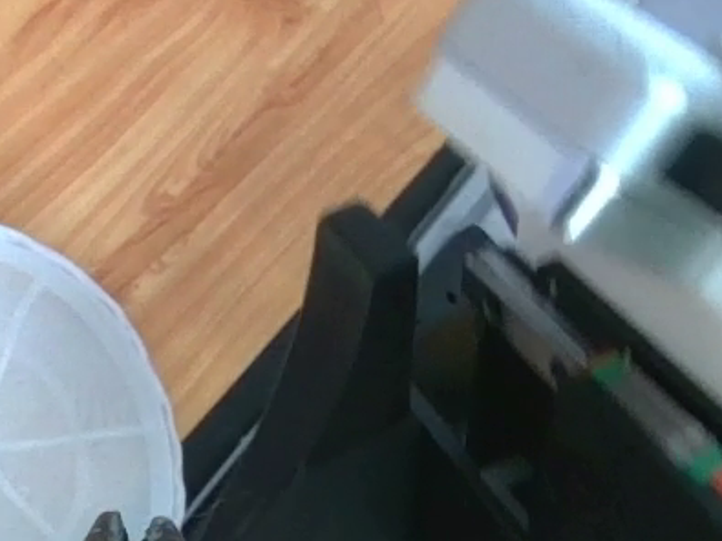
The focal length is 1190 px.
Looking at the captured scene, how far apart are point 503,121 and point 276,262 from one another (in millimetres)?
362

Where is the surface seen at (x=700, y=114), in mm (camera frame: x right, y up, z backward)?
(41, 19, -159)

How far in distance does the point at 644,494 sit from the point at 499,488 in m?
0.05

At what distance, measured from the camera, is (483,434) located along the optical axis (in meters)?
0.25

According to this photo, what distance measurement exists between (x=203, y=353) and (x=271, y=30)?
17.6 cm

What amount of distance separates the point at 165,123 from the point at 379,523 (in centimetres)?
28.9

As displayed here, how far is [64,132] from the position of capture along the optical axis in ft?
1.56

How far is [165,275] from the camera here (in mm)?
482

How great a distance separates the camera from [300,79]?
57.7 centimetres

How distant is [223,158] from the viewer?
1.728ft

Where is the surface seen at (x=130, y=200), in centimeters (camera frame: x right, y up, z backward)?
(-9.5, 2.9, -48.4)

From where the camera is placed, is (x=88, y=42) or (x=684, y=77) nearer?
(x=684, y=77)

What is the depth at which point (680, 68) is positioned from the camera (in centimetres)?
16.1

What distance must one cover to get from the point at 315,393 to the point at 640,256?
73mm

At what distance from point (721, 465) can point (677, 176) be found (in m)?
0.05

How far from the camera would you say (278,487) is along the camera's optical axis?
0.24 metres

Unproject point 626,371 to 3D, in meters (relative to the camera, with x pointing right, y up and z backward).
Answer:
(0.041, -0.017, -0.200)

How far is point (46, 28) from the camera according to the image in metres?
0.49

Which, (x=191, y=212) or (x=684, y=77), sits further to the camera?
(x=191, y=212)

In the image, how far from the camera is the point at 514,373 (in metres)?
0.23
